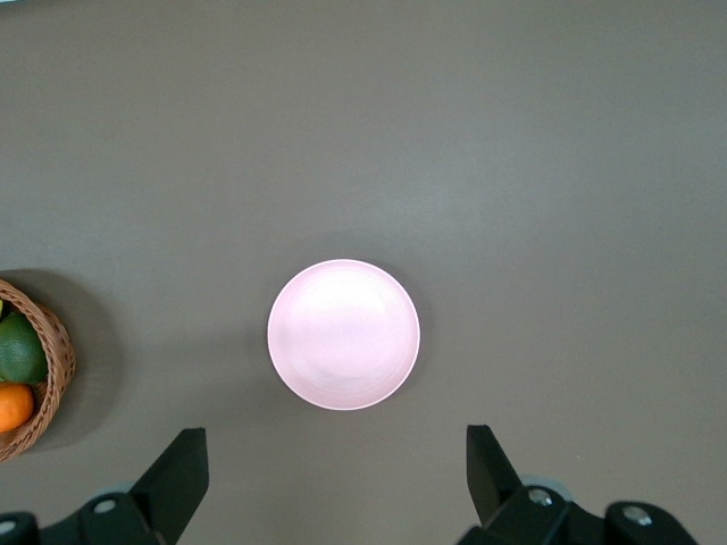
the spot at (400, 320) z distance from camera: 58.3 centimeters
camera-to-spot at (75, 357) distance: 59.9 centimeters
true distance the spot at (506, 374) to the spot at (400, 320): 16.2 centimeters
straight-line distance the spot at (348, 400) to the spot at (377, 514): 17.4 centimeters
